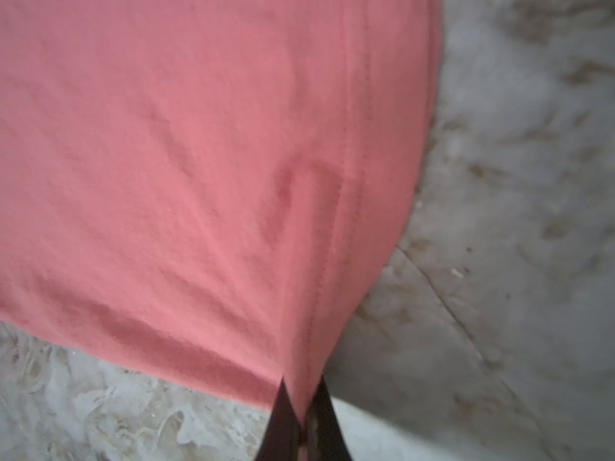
From the lens, the spot at pixel column 302, row 291 is about 8.5 centimetres away.
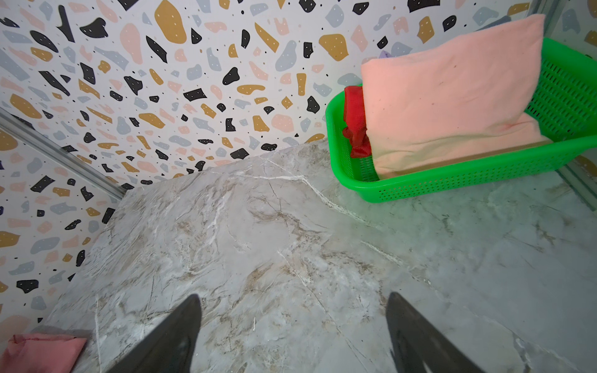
From the lens, the spot at pixel column 279, row 342 is about 31.7 centimetres away.
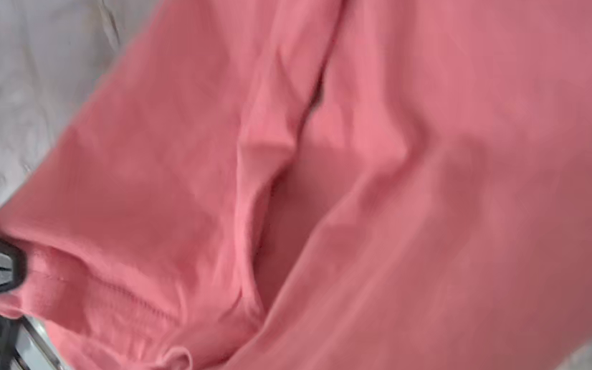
From the lens, the spot at pixel column 547, row 162 is about 15.0 centimetres away.
